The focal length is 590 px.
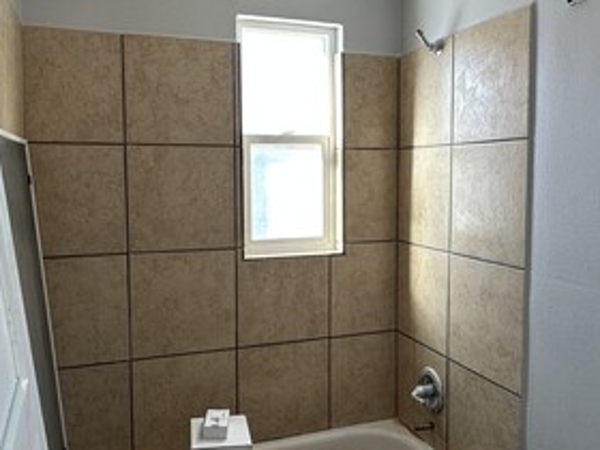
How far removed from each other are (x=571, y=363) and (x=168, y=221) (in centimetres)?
145

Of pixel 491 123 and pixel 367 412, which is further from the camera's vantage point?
pixel 367 412

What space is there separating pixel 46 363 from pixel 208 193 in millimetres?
807

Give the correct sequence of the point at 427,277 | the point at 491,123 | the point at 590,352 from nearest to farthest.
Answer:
the point at 590,352 < the point at 491,123 < the point at 427,277

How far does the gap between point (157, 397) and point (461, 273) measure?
123cm

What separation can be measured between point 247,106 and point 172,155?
1.22ft

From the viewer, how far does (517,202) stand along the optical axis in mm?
1780

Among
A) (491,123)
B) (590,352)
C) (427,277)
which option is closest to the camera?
(590,352)

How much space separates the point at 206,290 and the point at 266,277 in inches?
9.6

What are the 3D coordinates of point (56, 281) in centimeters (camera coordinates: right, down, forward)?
(-85, 20, 213)

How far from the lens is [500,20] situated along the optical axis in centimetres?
183

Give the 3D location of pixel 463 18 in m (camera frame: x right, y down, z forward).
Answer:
(0.58, -0.73, 2.04)

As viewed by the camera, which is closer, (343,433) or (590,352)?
(590,352)

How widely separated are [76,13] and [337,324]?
1.54m

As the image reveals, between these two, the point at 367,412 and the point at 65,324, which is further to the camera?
the point at 367,412

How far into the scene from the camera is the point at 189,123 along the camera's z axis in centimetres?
224

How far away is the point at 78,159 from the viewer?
2.12 m

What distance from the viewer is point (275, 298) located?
7.89 ft

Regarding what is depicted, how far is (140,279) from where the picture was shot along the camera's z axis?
2232 mm

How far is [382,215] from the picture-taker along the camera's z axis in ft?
8.26

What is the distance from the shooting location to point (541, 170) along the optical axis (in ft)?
5.55

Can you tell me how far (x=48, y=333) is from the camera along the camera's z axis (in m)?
2.04

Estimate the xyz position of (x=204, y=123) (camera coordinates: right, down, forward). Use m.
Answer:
(-0.36, -0.39, 2.26)
